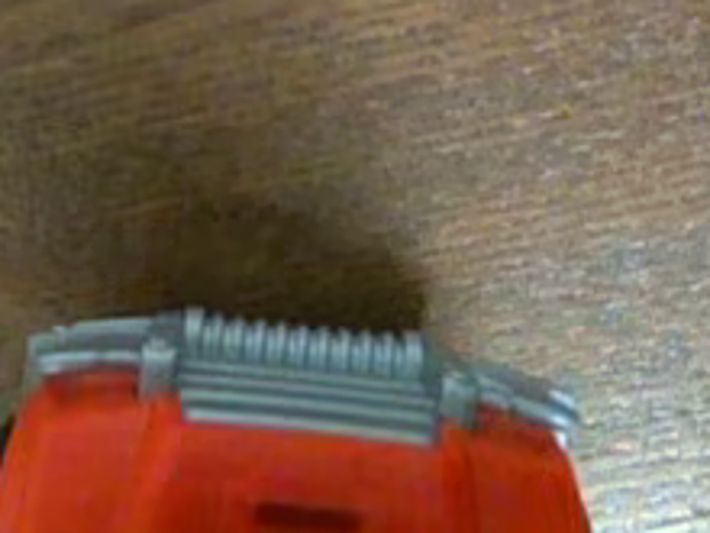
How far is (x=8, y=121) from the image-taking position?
0.121 meters

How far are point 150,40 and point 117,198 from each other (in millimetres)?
18

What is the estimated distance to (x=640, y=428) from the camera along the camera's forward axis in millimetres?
134

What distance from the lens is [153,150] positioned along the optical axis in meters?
0.123

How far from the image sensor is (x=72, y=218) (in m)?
0.123

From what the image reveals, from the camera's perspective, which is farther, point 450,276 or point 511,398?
point 450,276

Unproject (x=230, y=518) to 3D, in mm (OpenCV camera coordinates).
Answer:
(-11, 21, 87)

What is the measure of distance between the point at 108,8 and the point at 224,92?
0.016 metres

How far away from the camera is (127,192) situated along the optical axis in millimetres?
123

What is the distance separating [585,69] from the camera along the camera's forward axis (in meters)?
0.129

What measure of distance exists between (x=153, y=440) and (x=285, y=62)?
0.053 metres

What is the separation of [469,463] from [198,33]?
0.060 meters

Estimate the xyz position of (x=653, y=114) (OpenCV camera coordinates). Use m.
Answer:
(0.033, -0.017, 0.131)

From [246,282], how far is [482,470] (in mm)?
43

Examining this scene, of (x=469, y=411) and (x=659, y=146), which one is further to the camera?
(x=659, y=146)

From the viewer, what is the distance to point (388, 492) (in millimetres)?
91

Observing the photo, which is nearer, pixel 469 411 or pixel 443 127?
pixel 469 411

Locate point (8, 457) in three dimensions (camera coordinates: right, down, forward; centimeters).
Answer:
(-3.3, 1.8, 9.4)

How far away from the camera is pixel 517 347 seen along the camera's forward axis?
0.131 m

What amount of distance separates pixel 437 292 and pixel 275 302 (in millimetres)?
19

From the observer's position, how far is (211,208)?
0.410 ft
